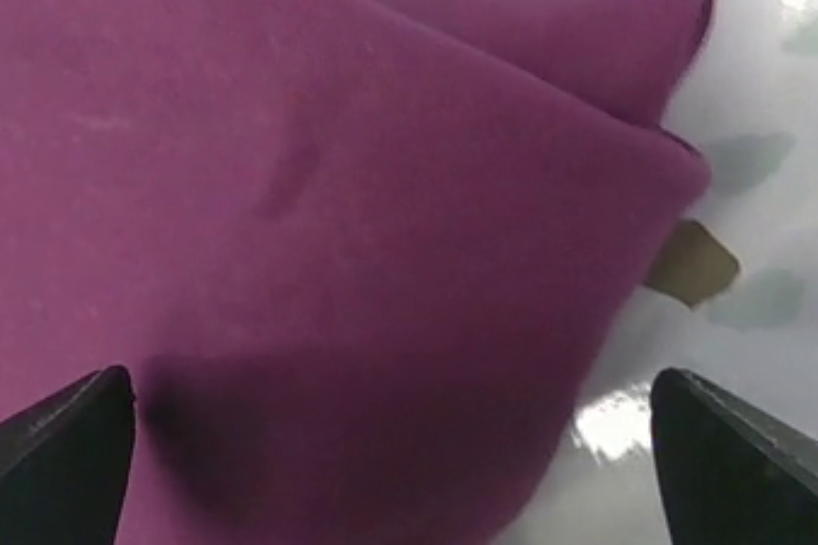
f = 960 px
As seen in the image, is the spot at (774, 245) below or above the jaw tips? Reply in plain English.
In the image, the spot at (774, 245) is above the jaw tips.
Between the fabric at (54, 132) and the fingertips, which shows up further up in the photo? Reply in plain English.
In the photo, the fabric at (54, 132) appears further up.
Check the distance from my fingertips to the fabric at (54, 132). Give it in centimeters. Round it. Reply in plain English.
roughly 7 cm
